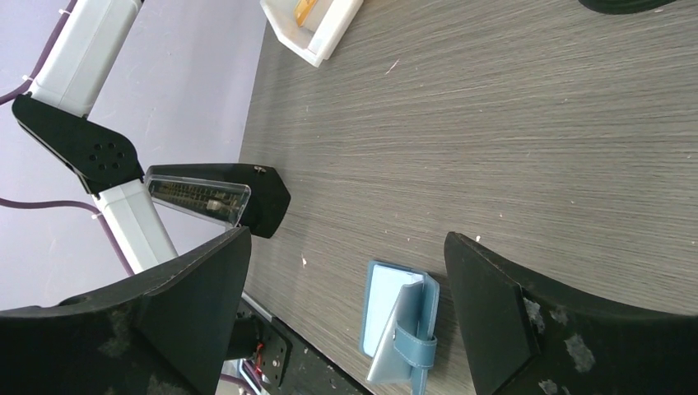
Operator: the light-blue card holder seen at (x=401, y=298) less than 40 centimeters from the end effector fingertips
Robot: Yes
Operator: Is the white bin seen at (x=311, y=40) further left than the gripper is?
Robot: Yes
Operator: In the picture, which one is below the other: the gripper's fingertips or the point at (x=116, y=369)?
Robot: The point at (x=116, y=369)
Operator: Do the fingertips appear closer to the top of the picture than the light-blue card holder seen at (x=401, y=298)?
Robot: Yes
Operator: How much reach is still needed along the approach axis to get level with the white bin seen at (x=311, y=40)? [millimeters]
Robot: 419 millimeters
